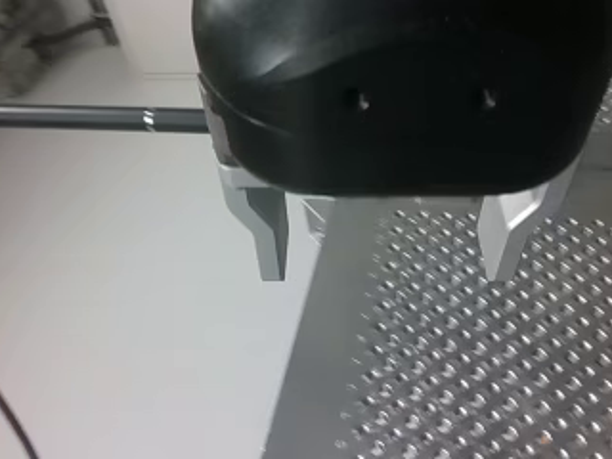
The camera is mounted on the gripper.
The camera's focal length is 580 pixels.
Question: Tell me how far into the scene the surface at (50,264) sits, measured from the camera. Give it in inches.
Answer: 61.2 inches.

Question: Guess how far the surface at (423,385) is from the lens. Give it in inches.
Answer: 15.1 inches.

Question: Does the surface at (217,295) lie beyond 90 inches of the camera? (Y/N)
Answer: N.

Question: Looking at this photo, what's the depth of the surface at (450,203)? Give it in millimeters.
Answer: 498 millimeters.

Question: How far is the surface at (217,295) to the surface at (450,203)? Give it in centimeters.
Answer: 97.9 centimeters.

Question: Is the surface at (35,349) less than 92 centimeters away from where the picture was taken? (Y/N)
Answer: N.

